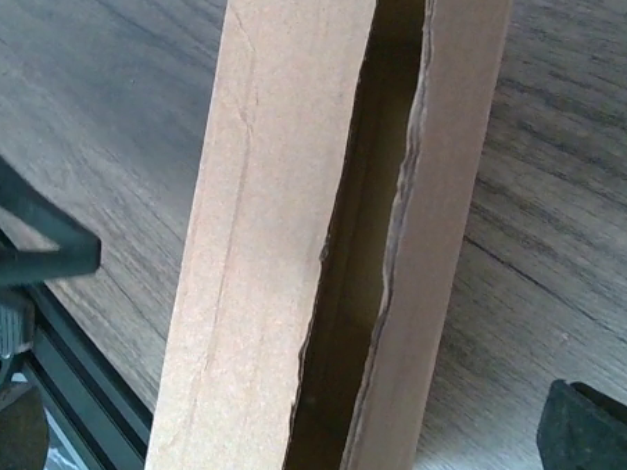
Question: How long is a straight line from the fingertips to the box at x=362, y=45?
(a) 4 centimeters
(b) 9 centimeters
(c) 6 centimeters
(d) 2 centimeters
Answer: b

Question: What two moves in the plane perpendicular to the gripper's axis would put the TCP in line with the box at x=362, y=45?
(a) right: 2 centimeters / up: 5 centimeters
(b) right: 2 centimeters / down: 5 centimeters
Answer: a

